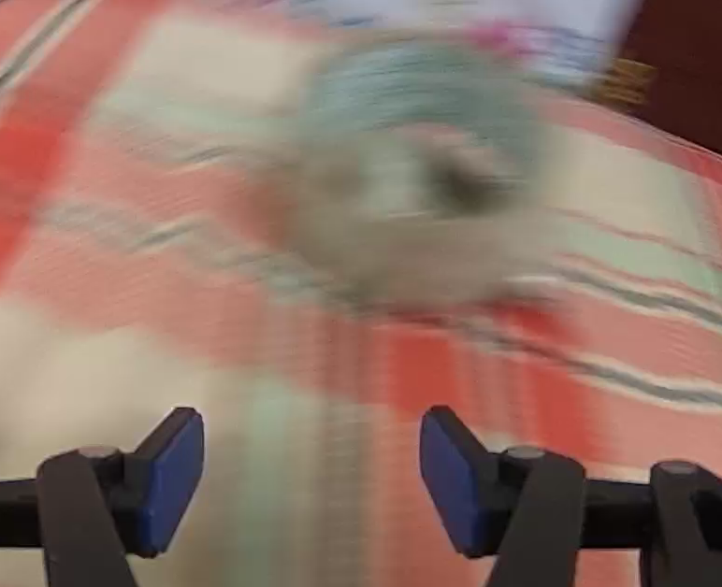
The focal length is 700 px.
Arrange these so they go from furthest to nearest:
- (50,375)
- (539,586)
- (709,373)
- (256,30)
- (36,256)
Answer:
1. (256,30)
2. (709,373)
3. (36,256)
4. (50,375)
5. (539,586)

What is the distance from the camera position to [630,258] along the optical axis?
30.1cm

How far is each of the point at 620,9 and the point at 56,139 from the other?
0.332 m

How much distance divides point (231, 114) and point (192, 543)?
181mm

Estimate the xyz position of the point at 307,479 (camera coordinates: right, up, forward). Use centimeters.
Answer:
(-1.3, -4.8, 17.6)

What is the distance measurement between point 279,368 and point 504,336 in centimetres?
8.4

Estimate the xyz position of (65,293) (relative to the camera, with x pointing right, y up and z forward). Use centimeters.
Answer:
(-8.5, 0.0, 18.9)

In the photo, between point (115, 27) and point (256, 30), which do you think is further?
point (256, 30)

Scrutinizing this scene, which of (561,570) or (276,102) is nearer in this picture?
(561,570)

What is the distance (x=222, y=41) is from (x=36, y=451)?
0.230 meters

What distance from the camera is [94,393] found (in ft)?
0.559

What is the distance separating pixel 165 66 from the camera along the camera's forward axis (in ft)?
0.935

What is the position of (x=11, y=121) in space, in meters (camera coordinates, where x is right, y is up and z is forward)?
(-0.129, 0.063, 0.229)

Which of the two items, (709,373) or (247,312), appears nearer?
(247,312)

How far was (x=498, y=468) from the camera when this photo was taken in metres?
0.108

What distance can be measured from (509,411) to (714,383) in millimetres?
109

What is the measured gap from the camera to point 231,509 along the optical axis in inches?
6.39

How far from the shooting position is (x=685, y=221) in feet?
1.120

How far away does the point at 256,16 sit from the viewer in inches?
13.81

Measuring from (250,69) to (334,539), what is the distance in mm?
220

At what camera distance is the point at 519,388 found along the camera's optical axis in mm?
224

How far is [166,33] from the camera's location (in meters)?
0.308

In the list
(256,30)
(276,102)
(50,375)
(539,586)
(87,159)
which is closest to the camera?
(539,586)
